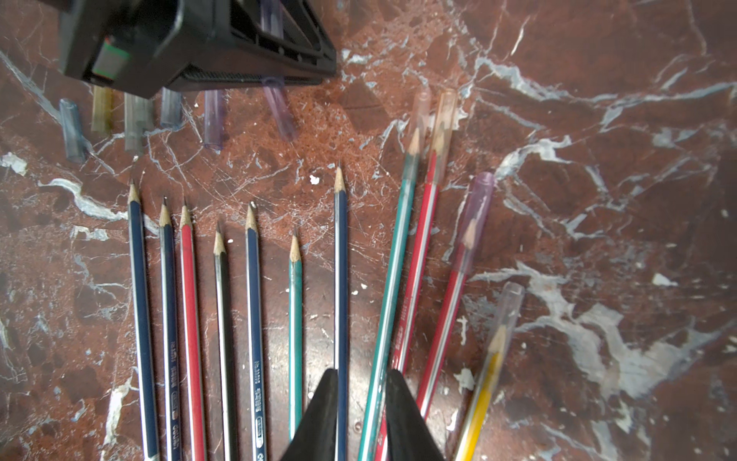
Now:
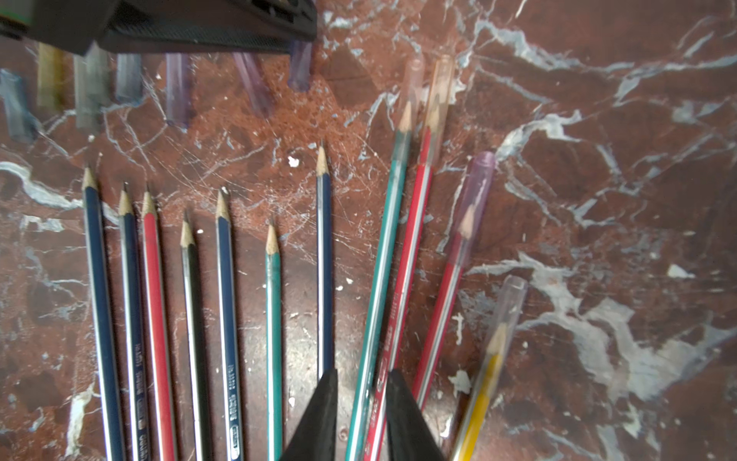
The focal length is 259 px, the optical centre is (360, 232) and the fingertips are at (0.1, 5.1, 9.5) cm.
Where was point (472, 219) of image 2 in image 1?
[474, 232]
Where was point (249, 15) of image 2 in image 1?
[282, 64]
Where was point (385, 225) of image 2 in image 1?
[396, 236]
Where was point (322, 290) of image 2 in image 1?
[339, 294]
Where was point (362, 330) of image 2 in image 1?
[375, 331]
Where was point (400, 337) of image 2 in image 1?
[410, 337]
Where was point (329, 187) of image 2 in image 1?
[346, 202]
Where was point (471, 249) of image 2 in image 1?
[473, 259]
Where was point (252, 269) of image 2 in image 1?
[276, 275]
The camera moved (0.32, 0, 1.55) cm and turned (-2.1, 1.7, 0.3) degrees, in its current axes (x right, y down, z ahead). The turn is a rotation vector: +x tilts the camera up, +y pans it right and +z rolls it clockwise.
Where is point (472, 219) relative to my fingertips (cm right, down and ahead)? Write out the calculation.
In image 1: (474, 232)
Lens distortion: small
Corrected for the turn = (474, 232) rotated by (2.1, -1.7, -0.3) degrees = (465, 222)
Disparity in x = 465 - 472 = -7 px, too small to triangulate
Estimated depth: about 11.2 cm
Right of the camera = (x - centre x) * depth / focal length = (472 - 360) * 11.2 / 259 = 4.8 cm
Down from the camera = (y - centre y) * depth / focal length = (219 - 232) * 11.2 / 259 = -0.6 cm
From the fingertips = (right, down, depth) - fingertips = (4.8, -0.6, 11.2) - (0.1, 5.1, 9.5) = (4.7, -5.7, 1.7) cm
Between the fingers? no
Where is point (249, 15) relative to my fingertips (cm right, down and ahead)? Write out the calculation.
In image 1: (282, 64)
Lens distortion: small
Corrected for the turn = (282, 64) rotated by (2.1, -1.7, -0.3) degrees = (271, 49)
Disparity in y = 49 - 15 = 34 px
Pixels from centre = 49 - 232 = -183 px
Depth = (focal length * move down - pixels from centre * move ahead) / disparity = (259 * 0 - (-183) * 1.55) / 34 = (0 - (-283.65)) / 34 = 283.65 / 34 = 8.3 cm
Right of the camera: about -3.6 cm
Down from the camera: about -6.5 cm
From the fingertips = (right, down, depth) - fingertips = (-3.6, -6.5, 8.3) - (0.1, 5.1, 9.5) = (-3.7, -11.6, -1.2) cm
Between the fingers? no
